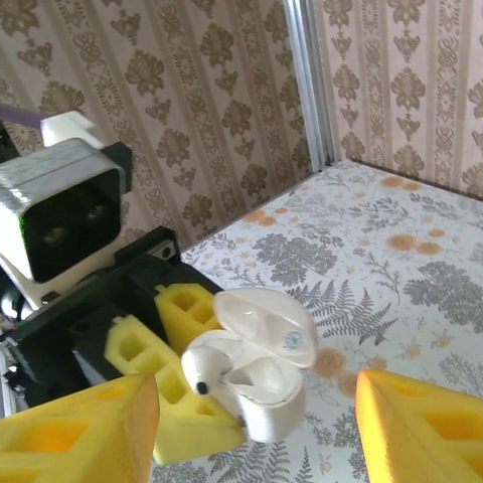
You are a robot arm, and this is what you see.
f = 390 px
depth reading for the earbud (inches) ... 5.0
the earbud breadth (inches) ... 0.6
straight-line distance the earbud at pixel (205,362) to the smooth white oval charging case at pixel (268,337) (inches) ... 1.1
